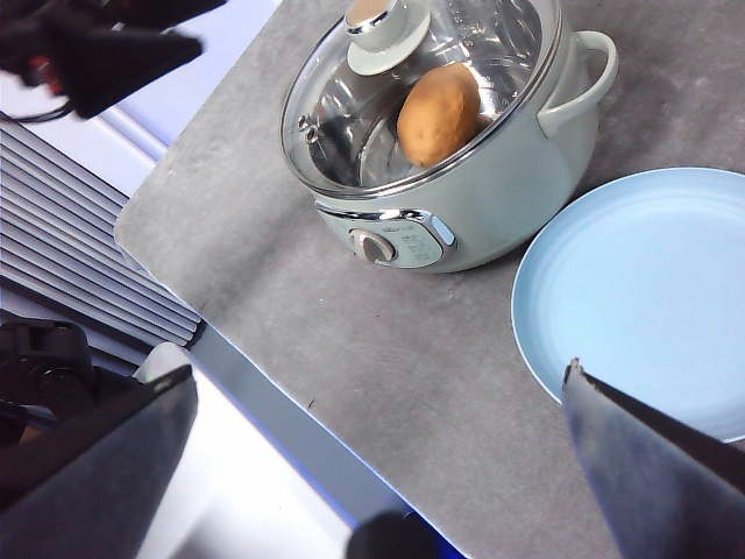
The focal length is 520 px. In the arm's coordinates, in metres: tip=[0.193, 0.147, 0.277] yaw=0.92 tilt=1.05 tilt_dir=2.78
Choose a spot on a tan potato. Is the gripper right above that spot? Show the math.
Tan potato: pixel (438, 119)
Going straight down, the gripper lands at: (567, 540)
Offset right in the picture ≈ -0.025 m
Offset up in the picture ≈ 0.297 m
Picture right, in the arm's axes = (cos(yaw), sin(yaw)) = (cos(0.92), sin(0.92)) = (0.606, 0.796)
Picture up, in the arm's axes = (-sin(yaw), cos(yaw)) = (-0.796, 0.606)
Move = offset right × picture right + offset up × picture up = -0.025 × (0.606, 0.796) + 0.297 × (-0.796, 0.606) = (-0.252, 0.160) m
New position = tip + move = (0.193, 0.147) + (-0.252, 0.160) = (-0.059, 0.307) m
Distance to move = √((-0.252)² + 0.160²) = 0.299 m
Lined up (within 0.02 m)? 0.299 ≥ 0.02, so no
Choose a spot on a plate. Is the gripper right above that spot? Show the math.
Plate: pixel (630, 284)
Going straight down, the gripper lands at: (567, 540)
Offset right in the picture ≈ 0.079 m
Offset up in the picture ≈ 0.159 m
Picture right, in the arm's axes = (cos(yaw), sin(yaw)) = (cos(0.92), sin(0.92)) = (0.606, 0.796)
Picture up, in the arm's axes = (-sin(yaw), cos(yaw)) = (-0.796, 0.606)
Move = offset right × picture right + offset up × picture up = 0.079 × (0.606, 0.796) + 0.159 × (-0.796, 0.606) = (-0.079, 0.159) m
New position = tip + move = (0.193, 0.147) + (-0.079, 0.159) = (0.114, 0.306) m
Distance to move = √((-0.079)² + 0.159²) = 0.178 m
Lined up (within 0.02 m)? 0.178 ≥ 0.02, so no
